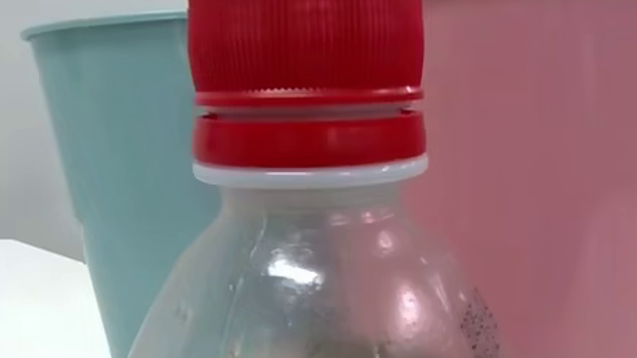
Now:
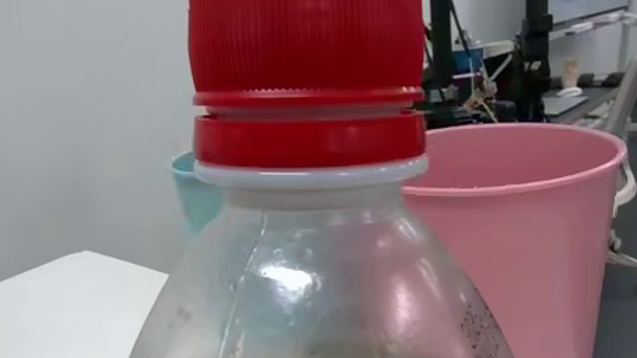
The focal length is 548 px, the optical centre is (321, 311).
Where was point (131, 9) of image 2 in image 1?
out of view
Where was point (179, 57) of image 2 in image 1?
hidden
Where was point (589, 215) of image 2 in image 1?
out of view
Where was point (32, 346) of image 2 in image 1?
out of view
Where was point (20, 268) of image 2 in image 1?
out of view
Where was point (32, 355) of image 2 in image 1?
out of view
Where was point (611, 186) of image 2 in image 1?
out of view
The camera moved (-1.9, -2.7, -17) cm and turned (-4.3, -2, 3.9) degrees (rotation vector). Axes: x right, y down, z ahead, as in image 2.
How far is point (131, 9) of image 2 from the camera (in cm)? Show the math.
Same point in image 1: out of view, so can't triangulate
Depth ≈ 144.1 cm
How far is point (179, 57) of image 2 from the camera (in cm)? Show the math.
Same point in image 1: hidden, so can't triangulate
Depth ≈ 158.3 cm
